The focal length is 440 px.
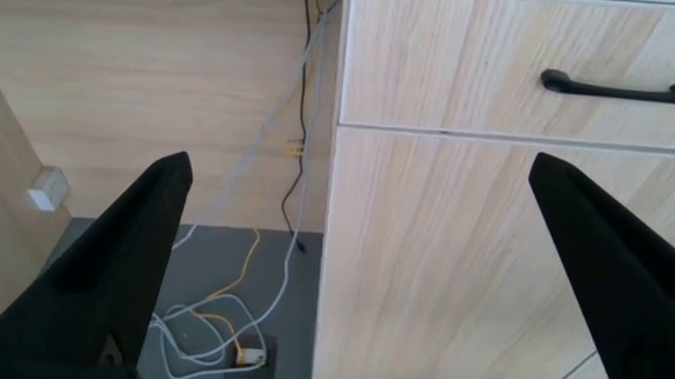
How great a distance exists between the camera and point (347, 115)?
0.399 m

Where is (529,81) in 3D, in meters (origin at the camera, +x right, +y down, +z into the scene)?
(0.154, -0.086, 0.369)

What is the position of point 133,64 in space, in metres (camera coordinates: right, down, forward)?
(-0.418, -0.256, 0.933)

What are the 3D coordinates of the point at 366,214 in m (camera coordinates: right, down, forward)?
(0.032, 0.029, 0.497)

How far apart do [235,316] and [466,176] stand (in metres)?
0.849

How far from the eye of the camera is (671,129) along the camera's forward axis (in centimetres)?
40.0

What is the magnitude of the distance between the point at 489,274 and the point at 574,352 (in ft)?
0.927

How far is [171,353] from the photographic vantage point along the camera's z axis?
1076mm

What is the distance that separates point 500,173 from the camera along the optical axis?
17.47 inches

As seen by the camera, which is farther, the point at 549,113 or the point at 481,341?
the point at 481,341

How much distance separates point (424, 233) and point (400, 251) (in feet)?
0.141

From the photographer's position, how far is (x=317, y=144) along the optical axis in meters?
1.051

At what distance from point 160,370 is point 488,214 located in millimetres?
891

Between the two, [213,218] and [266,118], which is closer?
[266,118]

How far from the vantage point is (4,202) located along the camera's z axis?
1.032 meters

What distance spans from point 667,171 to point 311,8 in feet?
1.985

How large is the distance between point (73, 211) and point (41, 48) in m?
0.539

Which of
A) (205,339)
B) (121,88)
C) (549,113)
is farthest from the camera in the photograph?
(205,339)

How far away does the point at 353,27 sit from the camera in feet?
1.113

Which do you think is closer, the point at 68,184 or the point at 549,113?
the point at 549,113

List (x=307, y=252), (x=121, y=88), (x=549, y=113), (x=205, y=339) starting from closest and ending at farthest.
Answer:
(x=549, y=113) → (x=121, y=88) → (x=205, y=339) → (x=307, y=252)

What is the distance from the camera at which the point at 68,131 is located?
3.532 ft

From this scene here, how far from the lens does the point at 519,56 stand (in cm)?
35.2
